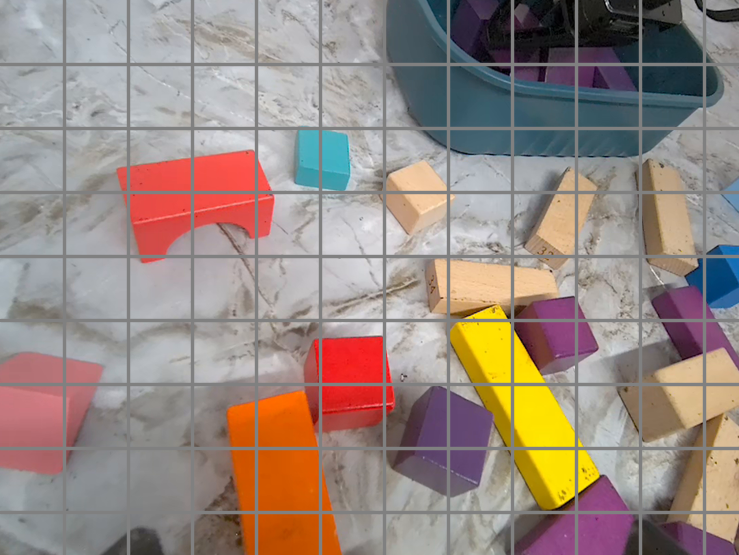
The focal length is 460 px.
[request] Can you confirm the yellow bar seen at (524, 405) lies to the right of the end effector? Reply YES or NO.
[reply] YES
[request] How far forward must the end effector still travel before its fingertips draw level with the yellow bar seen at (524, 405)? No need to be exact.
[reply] About 4 inches, forward only.
